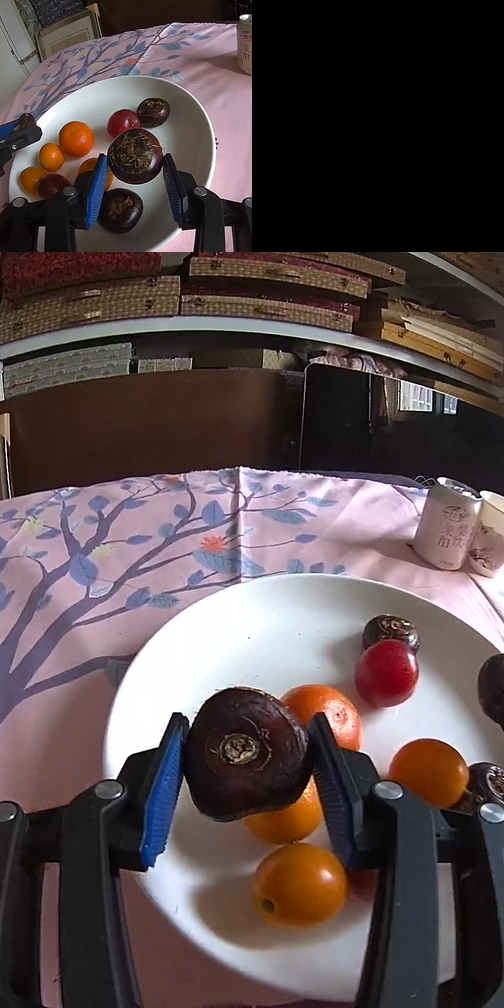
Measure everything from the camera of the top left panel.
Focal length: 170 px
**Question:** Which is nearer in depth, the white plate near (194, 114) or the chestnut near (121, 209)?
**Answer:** chestnut

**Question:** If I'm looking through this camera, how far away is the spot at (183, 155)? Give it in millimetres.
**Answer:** 169

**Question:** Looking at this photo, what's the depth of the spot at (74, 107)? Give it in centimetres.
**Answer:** 27.7

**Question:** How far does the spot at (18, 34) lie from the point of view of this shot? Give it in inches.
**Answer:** 43.8

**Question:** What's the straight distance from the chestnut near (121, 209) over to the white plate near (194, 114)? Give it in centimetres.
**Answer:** 12.1

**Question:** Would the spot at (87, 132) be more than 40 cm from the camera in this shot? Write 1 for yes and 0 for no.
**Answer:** 0

